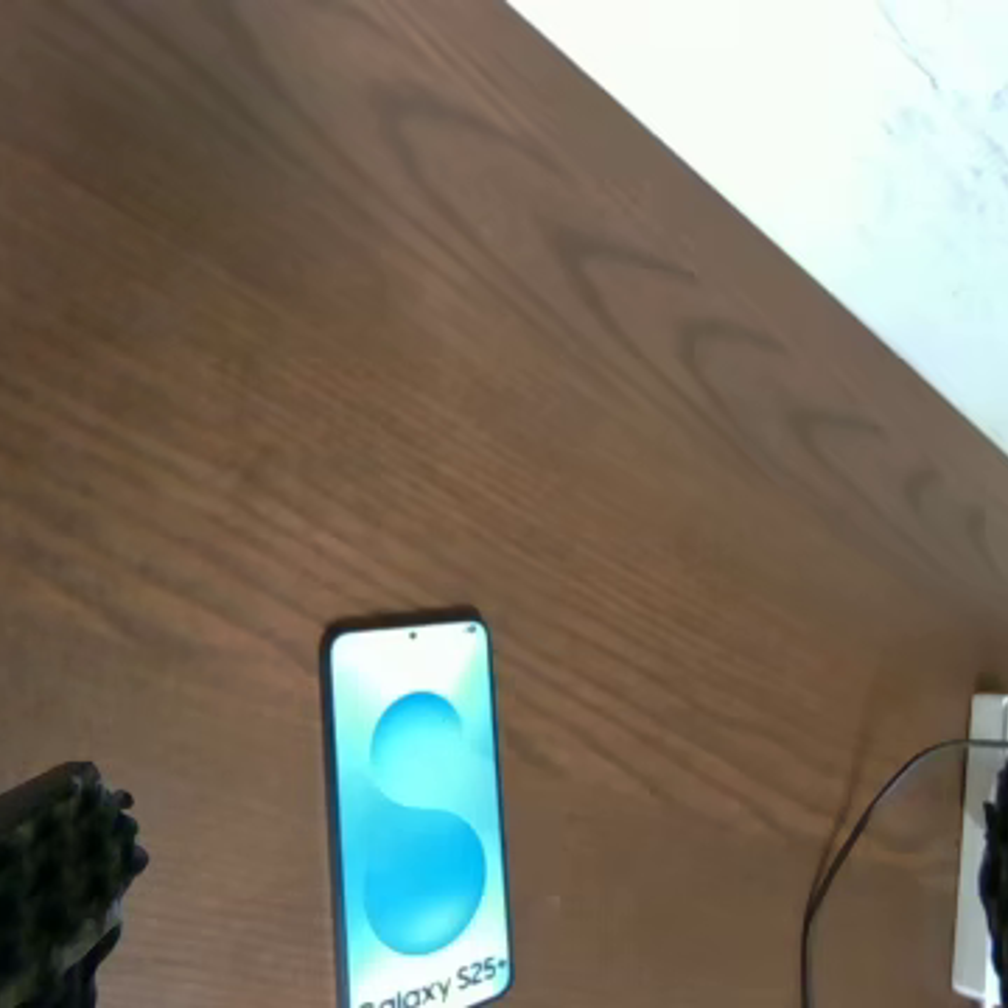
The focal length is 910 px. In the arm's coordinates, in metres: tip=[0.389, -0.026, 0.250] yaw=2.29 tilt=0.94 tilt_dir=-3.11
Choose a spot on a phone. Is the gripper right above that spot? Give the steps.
Phone: pixel (413, 785)
Where the gripper would land: (30, 739)
Gap right in the picture ~ 0.135 m
Gap up in the picture ~ -0.019 m
Picture right, in the arm's axes = (cos(yaw), sin(yaw)) = (cos(2.29), sin(2.29)) = (-0.659, 0.752)
Picture up, in the arm's axes = (-sin(yaw), cos(yaw)) = (-0.752, -0.659)
Move = gap right * picture right + gap up * picture up = 0.135 * (-0.659, 0.752) + (-0.019) * (-0.752, -0.659) = (-0.075, 0.114) m
Target = tip + move = (0.389, -0.026) + (-0.075, 0.114) = (0.314, 0.088) m
Length of the move = sqrt((-0.075)**2 + 0.114**2) = 0.136 m
Lined up (within 0.02 m)? 0.136 >= 0.02, so no
